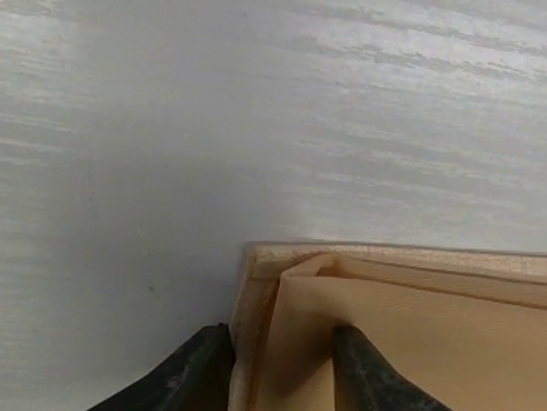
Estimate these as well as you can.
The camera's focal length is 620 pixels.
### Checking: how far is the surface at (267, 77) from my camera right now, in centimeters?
13.5 cm

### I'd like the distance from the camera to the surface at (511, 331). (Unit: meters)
0.158 m

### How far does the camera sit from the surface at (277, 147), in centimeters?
13.9 cm

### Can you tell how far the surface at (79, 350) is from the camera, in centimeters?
14.3 cm

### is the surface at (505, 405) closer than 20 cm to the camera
Yes

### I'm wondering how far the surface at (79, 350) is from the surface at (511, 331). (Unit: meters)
0.110 m

